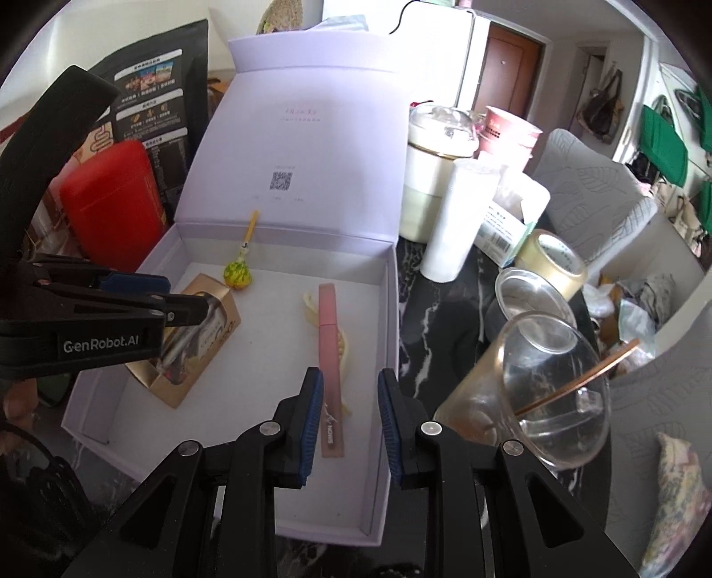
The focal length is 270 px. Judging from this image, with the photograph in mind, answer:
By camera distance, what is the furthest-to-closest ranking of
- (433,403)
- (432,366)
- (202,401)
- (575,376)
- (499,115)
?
1. (499,115)
2. (432,366)
3. (433,403)
4. (202,401)
5. (575,376)

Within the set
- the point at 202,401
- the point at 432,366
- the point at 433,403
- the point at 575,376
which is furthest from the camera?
the point at 432,366

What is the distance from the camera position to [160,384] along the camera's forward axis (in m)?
0.147

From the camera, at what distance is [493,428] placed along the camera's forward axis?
0.100m

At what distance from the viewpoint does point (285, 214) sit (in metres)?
0.227

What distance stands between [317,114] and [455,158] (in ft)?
0.483

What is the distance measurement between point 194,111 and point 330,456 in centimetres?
34.6

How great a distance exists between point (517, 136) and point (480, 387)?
332mm

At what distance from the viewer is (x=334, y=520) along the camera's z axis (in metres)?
0.139

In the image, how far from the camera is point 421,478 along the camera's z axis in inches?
2.59

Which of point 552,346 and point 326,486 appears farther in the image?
point 326,486

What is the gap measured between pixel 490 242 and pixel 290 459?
0.338m

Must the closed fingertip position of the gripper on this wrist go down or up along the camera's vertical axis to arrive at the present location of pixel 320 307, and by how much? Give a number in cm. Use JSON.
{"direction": "up", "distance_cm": 3.3}

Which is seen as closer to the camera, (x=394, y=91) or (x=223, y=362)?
(x=223, y=362)

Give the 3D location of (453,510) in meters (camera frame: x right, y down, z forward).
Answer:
(0.024, 0.047, 0.046)

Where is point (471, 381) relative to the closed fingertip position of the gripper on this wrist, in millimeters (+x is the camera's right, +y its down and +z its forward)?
(64, 5, 3)

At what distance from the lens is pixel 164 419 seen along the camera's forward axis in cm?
16.5

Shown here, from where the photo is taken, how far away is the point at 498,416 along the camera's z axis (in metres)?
0.096

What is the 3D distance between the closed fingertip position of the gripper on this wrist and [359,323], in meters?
0.111

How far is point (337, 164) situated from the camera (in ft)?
0.748

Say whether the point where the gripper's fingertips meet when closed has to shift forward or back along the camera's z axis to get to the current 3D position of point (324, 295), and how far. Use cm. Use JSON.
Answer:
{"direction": "forward", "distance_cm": 8.3}

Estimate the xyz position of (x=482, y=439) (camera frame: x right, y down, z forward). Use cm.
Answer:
(6.3, 6.5, 10.9)

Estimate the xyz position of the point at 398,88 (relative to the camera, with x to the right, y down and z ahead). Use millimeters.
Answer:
(55, -241, 234)

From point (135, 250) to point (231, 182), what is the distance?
0.114 metres

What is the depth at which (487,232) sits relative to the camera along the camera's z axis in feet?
1.015

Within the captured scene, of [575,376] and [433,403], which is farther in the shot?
[433,403]

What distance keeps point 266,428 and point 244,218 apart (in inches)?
7.95
